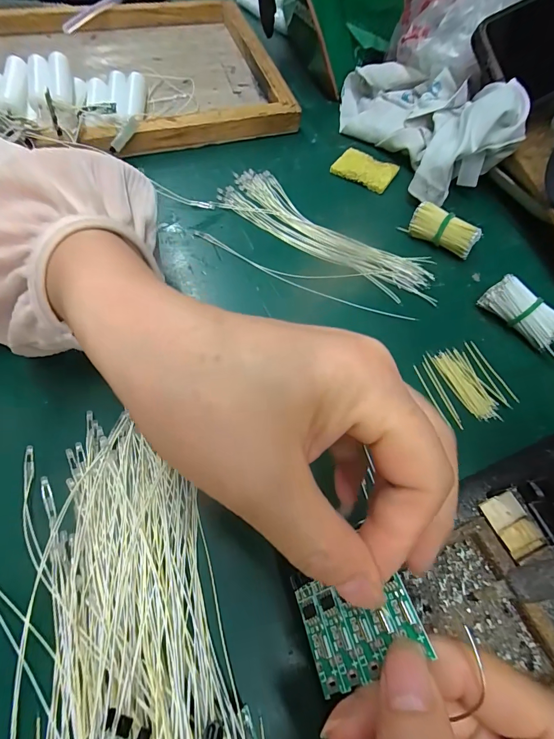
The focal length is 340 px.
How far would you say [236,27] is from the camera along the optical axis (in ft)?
1.427

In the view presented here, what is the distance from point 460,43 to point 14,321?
392 mm

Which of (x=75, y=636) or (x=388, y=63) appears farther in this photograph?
(x=388, y=63)

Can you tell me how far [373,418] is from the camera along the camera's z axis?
0.098 metres

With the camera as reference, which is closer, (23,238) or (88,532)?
(23,238)

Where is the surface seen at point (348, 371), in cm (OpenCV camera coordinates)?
(2.0, 0.1, 9.7)

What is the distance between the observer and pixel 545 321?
0.737ft

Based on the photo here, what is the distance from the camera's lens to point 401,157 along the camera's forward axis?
334mm

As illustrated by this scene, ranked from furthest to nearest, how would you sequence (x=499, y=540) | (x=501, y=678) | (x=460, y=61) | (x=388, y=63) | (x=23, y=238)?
(x=388, y=63), (x=460, y=61), (x=499, y=540), (x=23, y=238), (x=501, y=678)

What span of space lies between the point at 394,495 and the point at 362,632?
0.051 m

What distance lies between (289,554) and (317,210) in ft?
0.933

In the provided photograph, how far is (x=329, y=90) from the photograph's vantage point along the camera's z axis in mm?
380

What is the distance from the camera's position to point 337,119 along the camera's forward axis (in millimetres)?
364

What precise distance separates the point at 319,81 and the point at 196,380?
44.7cm

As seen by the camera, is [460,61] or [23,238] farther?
[460,61]

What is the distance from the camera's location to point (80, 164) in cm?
15.9

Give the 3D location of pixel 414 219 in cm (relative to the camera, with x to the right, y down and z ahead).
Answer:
(10.8, -11.8, 27.0)

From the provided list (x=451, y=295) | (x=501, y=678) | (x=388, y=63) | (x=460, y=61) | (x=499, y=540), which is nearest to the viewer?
(x=501, y=678)

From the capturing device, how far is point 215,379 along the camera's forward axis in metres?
0.096

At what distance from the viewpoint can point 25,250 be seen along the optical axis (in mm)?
144

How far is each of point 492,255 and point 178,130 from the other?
298 mm

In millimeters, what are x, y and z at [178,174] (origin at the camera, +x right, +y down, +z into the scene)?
(-91, -181, 319)

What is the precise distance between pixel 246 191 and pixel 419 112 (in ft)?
0.565
